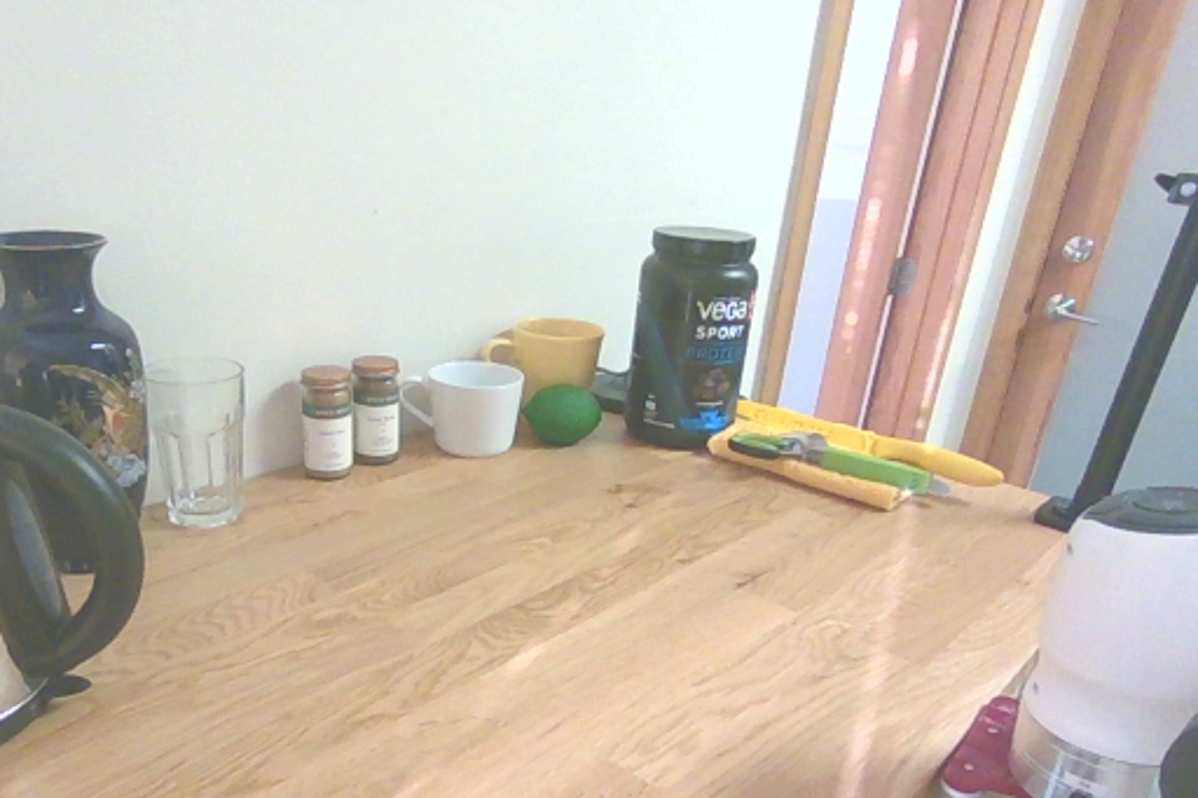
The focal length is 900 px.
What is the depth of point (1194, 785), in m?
0.372
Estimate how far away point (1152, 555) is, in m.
0.423
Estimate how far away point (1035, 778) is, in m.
0.497
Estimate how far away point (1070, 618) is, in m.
0.458
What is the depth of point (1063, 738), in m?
0.476
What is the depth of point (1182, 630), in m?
0.423
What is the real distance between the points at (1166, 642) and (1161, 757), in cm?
6.8
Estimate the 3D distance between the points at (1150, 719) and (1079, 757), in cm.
3.9
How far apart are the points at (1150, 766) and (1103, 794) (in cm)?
2.7
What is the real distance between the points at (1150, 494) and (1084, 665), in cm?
9.2
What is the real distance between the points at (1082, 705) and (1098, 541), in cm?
8.8
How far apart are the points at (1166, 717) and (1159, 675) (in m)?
0.028
